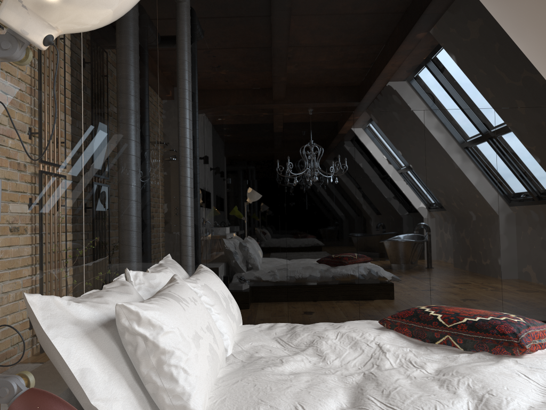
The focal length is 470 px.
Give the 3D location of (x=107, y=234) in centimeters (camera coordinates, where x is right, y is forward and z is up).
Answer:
(-84, 240, -15)

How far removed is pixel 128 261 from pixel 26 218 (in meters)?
1.13

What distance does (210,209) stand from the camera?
14.5 feet

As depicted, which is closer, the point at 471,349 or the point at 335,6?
the point at 471,349

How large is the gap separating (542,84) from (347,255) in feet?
7.99

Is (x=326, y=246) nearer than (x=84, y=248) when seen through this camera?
No

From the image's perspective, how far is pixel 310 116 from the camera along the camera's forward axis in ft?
14.6

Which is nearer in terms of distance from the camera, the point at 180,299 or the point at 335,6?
the point at 180,299

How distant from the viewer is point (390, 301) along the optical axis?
4.38 metres

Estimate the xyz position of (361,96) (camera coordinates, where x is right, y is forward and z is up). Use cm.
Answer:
(83, 445, 102)

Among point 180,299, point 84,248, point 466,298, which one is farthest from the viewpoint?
point 466,298

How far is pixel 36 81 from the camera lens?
1717mm

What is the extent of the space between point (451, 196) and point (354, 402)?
10.7ft

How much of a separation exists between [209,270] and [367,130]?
2420 mm

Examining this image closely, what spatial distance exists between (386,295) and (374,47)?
2327 mm

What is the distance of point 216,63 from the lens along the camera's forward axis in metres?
4.47

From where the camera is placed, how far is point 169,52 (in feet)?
14.7

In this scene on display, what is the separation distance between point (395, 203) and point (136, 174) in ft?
8.17

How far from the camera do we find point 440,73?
445cm

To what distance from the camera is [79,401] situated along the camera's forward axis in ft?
4.11

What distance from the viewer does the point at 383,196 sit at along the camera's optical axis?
4.41m

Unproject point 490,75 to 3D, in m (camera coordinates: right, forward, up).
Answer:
(2.05, 4.44, 1.22)

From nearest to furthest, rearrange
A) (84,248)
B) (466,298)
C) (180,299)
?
(180,299), (84,248), (466,298)
